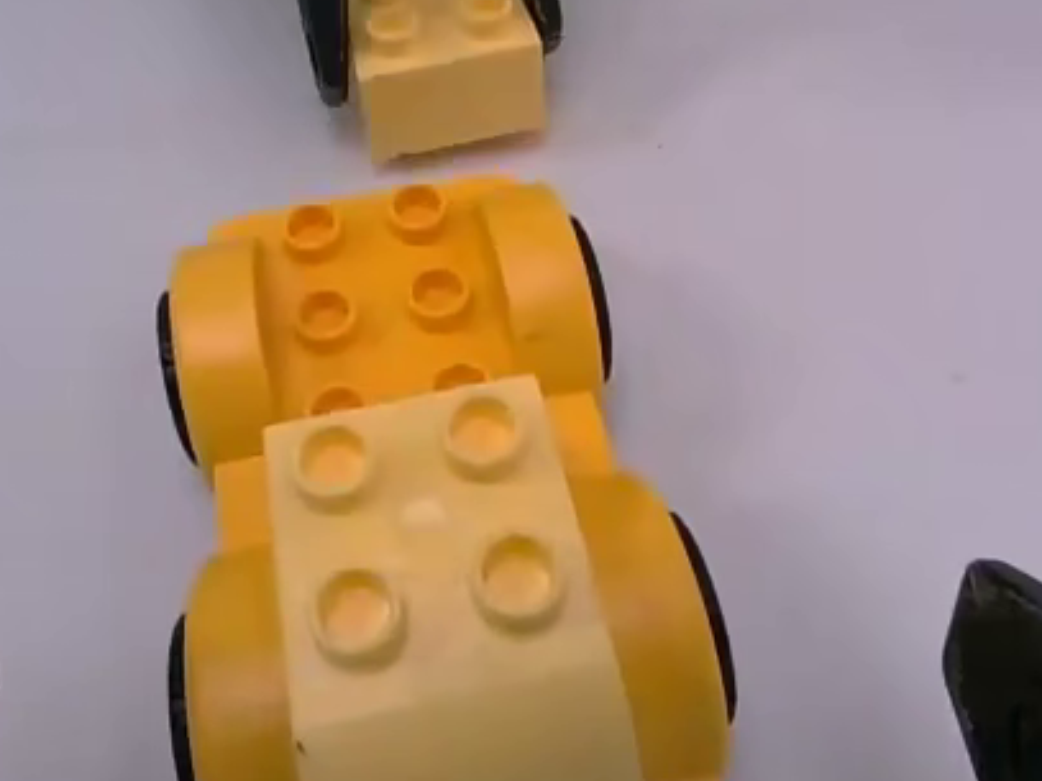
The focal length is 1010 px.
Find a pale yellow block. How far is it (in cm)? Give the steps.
Pixel: (456, 687)
Edge pixels: (289, 661), (600, 613)
Size in pixels = √((600 − 289)² + (661 − 613)²) = 315 px
True size ≈ 3.0 cm
Distance from the camera = focal length × true size / size in pixels = 1010 × 3.0 / 315 = 9.6 cm
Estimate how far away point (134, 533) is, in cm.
14.6
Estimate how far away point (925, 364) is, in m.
0.156
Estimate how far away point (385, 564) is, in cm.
10.1
